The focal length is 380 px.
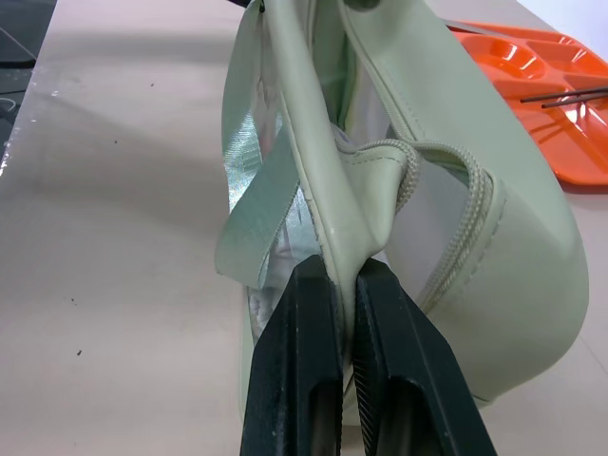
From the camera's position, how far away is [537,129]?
421mm

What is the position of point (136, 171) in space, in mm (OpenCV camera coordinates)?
(-131, -45, 297)

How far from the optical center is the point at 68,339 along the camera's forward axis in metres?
0.207

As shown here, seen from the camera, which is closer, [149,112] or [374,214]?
[374,214]

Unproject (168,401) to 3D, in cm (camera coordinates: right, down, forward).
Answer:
(-6.9, 9.1, 19.4)

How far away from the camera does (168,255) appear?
0.250 meters

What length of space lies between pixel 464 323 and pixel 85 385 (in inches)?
7.61

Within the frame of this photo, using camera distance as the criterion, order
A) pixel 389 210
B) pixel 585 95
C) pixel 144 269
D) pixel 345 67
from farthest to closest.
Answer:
1. pixel 585 95
2. pixel 144 269
3. pixel 345 67
4. pixel 389 210

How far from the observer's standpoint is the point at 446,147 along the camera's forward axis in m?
0.097

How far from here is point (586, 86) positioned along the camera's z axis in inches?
19.04

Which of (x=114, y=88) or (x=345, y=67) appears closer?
(x=345, y=67)

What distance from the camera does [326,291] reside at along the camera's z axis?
0.234 ft

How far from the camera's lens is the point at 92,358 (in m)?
0.203

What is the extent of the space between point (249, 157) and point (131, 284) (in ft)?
0.367

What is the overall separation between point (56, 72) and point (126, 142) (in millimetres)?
130

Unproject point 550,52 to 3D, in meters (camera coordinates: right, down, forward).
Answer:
(0.362, -0.253, 0.533)

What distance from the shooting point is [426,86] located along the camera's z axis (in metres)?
0.132

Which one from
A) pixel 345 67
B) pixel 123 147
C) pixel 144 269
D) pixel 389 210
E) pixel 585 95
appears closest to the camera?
pixel 389 210

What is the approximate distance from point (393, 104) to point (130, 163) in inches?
9.54

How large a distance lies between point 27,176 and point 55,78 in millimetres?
136

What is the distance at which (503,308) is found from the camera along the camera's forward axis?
9.1 cm

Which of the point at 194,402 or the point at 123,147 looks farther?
the point at 123,147

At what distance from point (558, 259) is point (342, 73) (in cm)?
12.4
